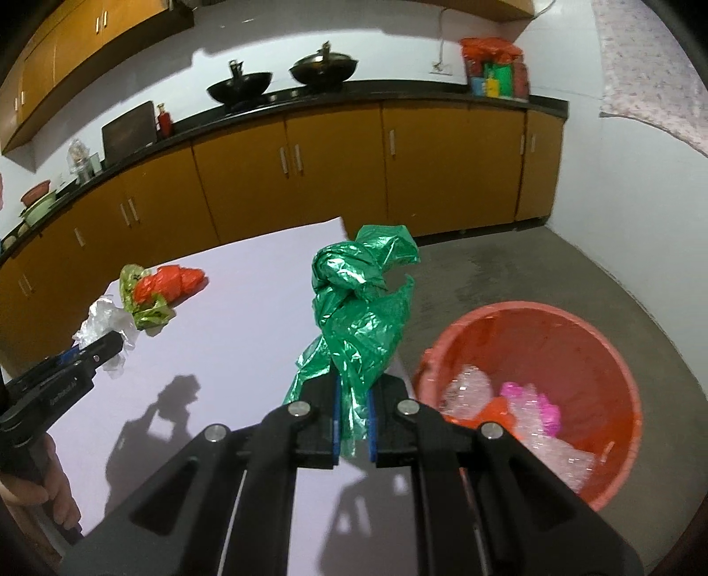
1. Determine the distance from the spot at <194, 344> to the crumpled green plastic bag at <359, 306>.
A. 158 mm B. 571 mm C. 300 mm D. 83 mm
C. 300 mm
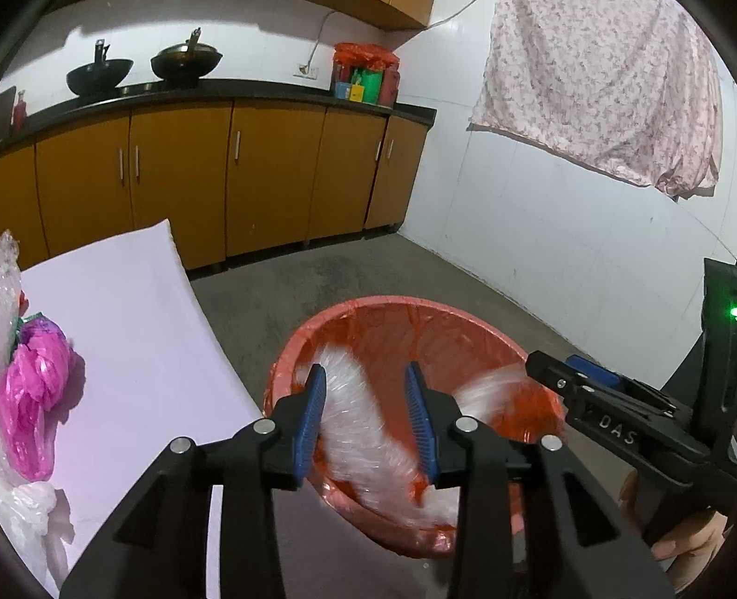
2. Determine the distance from the spot at <477, 272> to the table at <134, 331>.
A. 2328 mm B. 3327 mm C. 1629 mm
C. 1629 mm
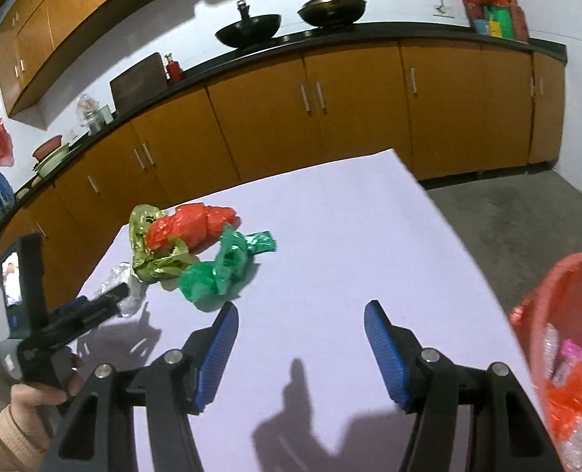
3. Determine the distance from the green bag at <220, 272> to the spot at <141, 395>.
A. 380 mm B. 786 mm C. 184 mm
C. 184 mm
